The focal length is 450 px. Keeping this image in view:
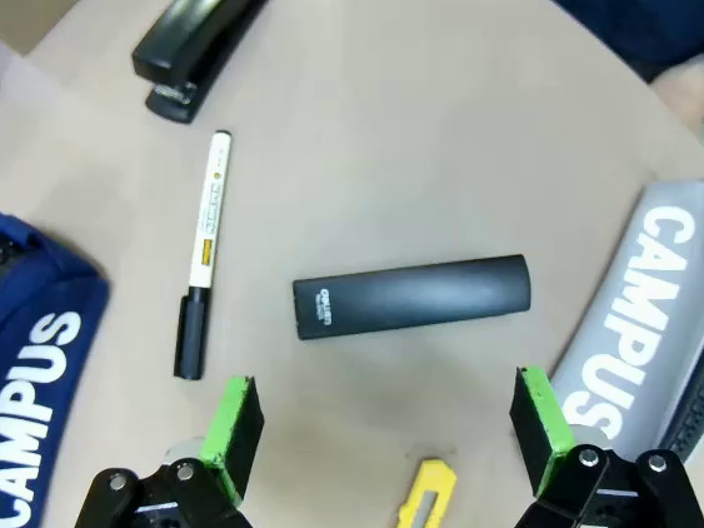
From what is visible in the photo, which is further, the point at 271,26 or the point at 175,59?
the point at 271,26

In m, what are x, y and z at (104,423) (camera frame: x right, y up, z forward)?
(-0.143, -0.091, 0.225)

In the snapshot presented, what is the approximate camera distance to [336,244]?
248 millimetres

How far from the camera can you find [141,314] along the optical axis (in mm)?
234

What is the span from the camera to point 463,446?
243 mm

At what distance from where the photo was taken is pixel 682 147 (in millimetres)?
281

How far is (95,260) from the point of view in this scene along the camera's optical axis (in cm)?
23.4

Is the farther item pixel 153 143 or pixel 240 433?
pixel 153 143

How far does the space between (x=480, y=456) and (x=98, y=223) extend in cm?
26.1

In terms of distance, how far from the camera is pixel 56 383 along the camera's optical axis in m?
0.21

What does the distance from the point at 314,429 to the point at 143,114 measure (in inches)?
8.22

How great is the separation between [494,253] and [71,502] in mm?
301

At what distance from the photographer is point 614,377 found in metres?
0.23

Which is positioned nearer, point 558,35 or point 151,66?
point 151,66

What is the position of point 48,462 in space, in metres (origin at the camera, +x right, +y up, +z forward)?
(-0.181, -0.117, 0.211)

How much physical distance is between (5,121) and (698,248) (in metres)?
0.45

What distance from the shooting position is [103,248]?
0.773 feet
